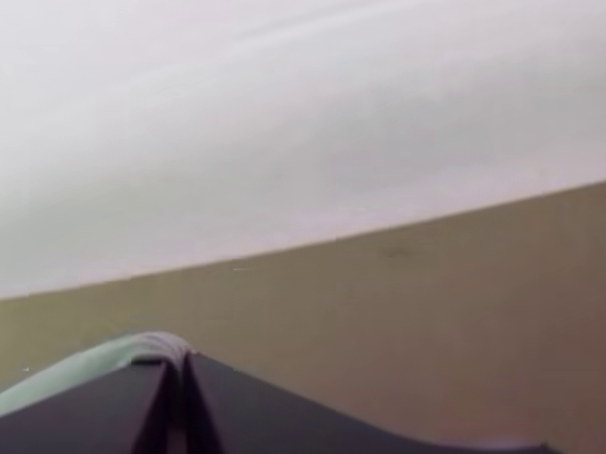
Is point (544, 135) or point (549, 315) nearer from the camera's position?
point (549, 315)

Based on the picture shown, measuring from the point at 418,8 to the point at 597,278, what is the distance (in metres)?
0.298

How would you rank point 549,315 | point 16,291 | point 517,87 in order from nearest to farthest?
point 549,315 → point 517,87 → point 16,291

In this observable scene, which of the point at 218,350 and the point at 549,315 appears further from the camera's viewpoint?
the point at 218,350

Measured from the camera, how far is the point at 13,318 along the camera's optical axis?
65.3 cm

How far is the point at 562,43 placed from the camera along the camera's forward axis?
493 millimetres

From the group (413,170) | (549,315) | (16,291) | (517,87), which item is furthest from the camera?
(16,291)

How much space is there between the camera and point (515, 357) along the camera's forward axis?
0.439 meters

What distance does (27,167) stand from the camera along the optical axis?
0.571 metres

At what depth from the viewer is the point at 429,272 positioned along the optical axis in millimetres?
535

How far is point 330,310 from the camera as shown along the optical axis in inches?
21.08

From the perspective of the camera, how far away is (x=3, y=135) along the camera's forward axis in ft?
1.785

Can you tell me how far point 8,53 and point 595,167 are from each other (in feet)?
2.159

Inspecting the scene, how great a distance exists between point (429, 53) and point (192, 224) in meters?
0.326

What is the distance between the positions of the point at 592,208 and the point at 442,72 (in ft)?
0.705

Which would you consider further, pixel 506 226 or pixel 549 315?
pixel 506 226

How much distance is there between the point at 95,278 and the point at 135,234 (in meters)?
0.106

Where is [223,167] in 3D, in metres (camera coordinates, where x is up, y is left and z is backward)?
(0.064, 0.084, -0.579)

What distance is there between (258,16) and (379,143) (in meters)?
0.179

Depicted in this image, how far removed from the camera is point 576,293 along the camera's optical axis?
464 millimetres

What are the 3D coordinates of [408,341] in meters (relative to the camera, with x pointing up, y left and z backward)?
(-0.101, -0.098, -0.484)

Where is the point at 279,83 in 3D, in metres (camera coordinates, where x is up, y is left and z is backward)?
(0.138, 0.020, -0.521)

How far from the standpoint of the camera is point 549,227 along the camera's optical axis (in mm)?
530
